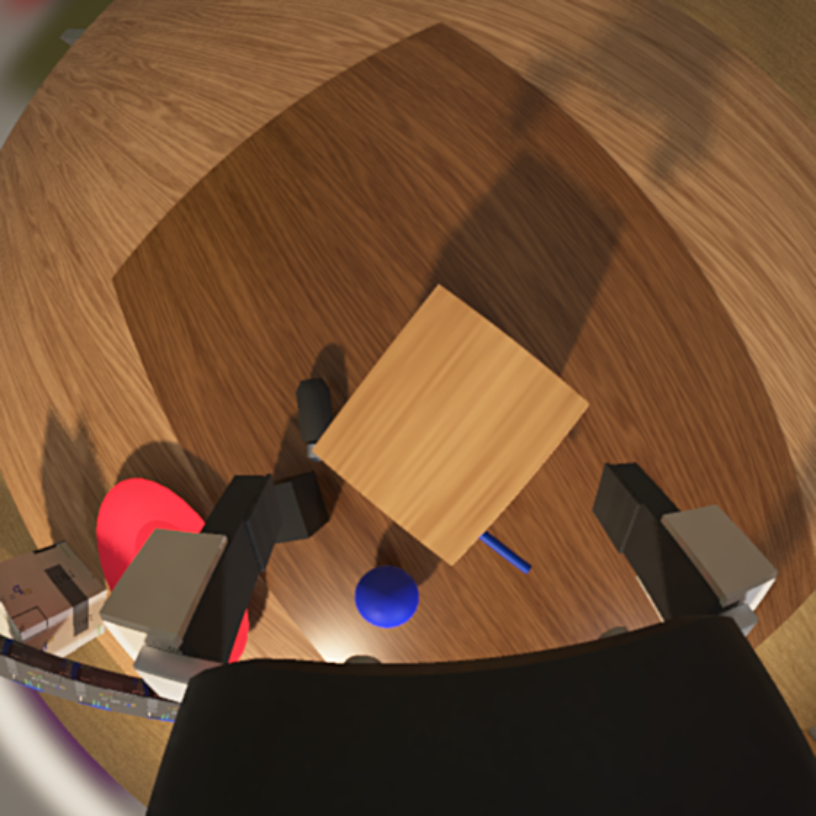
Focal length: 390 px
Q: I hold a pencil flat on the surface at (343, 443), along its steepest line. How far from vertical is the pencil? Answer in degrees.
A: 90 degrees
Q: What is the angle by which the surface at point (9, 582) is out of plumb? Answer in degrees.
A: 0 degrees
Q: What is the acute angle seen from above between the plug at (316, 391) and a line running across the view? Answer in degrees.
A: 83 degrees
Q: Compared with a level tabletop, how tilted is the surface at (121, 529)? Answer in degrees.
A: 26 degrees
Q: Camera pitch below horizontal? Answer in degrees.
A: 80 degrees
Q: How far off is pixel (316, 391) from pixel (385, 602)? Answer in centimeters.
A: 13.8 cm
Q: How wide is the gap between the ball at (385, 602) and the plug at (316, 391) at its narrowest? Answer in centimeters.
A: 7.8 cm
